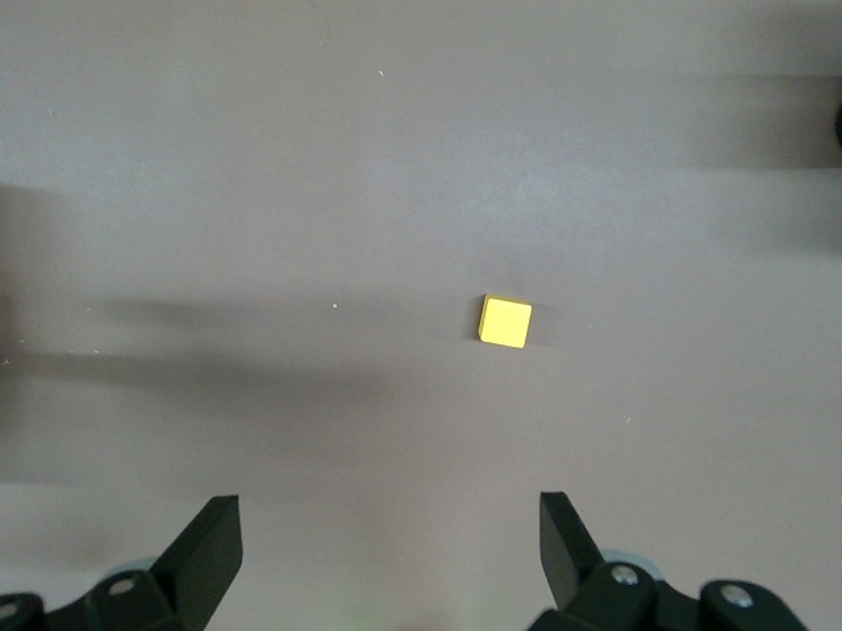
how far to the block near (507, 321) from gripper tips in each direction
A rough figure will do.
Right by 0.11 m, up by 0.01 m, forward by 0.41 m

